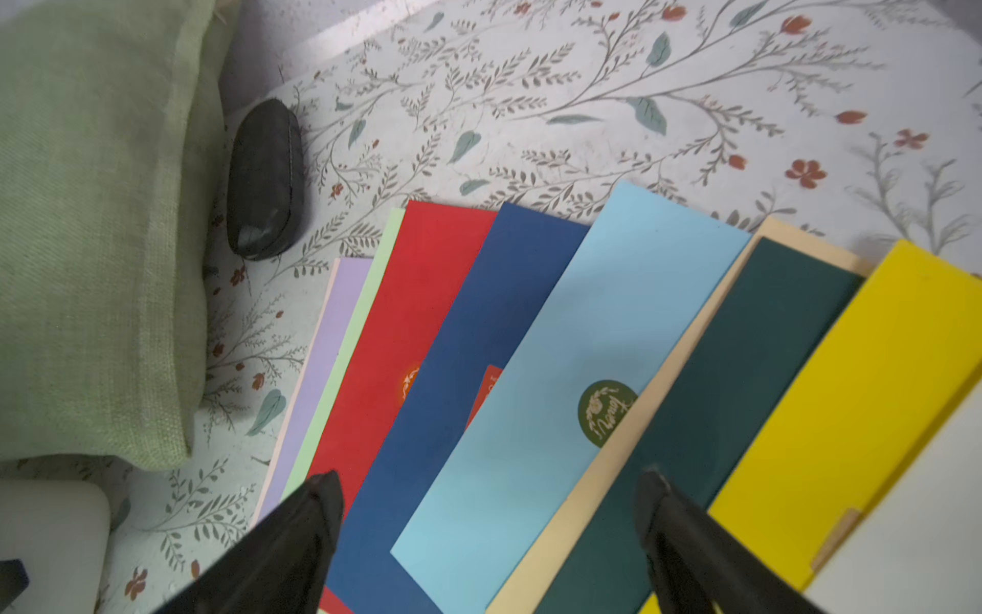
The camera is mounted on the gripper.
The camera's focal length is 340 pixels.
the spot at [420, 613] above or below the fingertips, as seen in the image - below
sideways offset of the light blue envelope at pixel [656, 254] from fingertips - right 9.1 cm
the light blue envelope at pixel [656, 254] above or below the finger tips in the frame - above
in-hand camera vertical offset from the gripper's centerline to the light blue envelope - up 2.5 cm
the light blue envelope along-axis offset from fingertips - 11.6 cm
